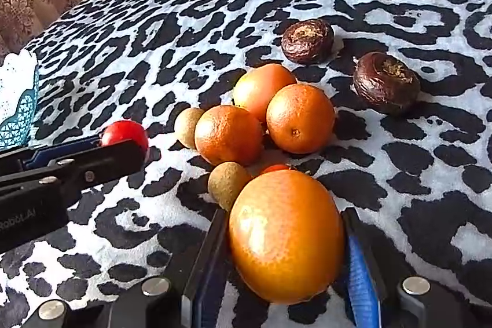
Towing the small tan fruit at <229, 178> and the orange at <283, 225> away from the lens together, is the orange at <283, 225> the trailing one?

yes

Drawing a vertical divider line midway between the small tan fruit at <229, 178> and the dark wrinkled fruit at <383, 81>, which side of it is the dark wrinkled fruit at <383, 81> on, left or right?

right

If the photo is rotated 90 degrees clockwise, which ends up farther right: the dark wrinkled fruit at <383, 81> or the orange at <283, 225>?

the dark wrinkled fruit

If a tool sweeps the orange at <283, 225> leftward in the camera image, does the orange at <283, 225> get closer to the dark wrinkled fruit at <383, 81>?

no

